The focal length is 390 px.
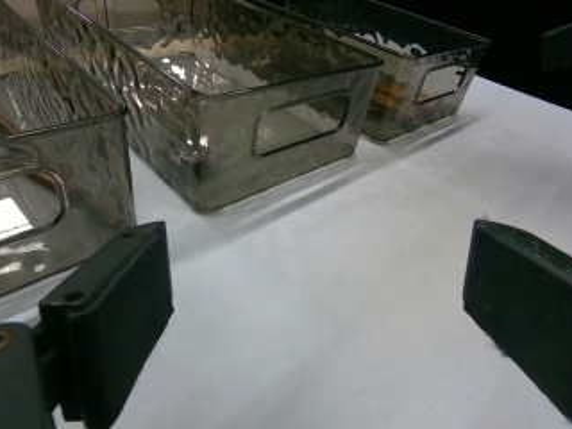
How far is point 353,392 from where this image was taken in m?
0.162

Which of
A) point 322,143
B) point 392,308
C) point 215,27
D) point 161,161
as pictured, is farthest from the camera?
point 215,27

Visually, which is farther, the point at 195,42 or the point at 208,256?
the point at 195,42

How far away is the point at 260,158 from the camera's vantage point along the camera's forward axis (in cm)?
23.6

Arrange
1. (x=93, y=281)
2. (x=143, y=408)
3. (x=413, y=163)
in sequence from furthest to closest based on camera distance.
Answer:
(x=413, y=163) → (x=143, y=408) → (x=93, y=281)

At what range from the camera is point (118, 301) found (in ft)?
0.232

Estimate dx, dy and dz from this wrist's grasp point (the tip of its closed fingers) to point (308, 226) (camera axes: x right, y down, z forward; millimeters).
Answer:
(4, 0, 129)

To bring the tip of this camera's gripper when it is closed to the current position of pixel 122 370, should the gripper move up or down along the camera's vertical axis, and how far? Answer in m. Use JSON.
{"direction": "down", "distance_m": 0.021}

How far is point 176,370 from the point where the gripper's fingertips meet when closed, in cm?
9.1

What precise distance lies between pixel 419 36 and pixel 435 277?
12.50 inches

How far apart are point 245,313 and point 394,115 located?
0.222 m

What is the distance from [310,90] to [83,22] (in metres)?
0.167

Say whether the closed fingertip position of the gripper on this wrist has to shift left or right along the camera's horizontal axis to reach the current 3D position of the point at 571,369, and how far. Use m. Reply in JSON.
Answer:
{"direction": "right", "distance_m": 0.042}

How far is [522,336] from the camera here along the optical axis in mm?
81

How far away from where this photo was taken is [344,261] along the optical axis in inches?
8.75

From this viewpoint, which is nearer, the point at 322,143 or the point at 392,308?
the point at 392,308

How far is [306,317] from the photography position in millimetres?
188

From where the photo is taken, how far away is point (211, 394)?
0.503ft

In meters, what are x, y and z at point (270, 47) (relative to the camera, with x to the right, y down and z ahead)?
(-0.014, -0.155, 0.359)

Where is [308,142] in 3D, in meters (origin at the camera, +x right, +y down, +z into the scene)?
(0.015, -0.049, 0.262)

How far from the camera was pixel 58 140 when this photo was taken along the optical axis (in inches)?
5.91

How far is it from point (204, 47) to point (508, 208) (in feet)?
1.169

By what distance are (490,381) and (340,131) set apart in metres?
0.180

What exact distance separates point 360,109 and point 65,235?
20.6 centimetres

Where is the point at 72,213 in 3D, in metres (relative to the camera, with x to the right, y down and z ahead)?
(-0.095, 0.000, 0.172)

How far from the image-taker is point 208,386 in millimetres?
155

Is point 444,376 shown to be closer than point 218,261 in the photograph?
Yes
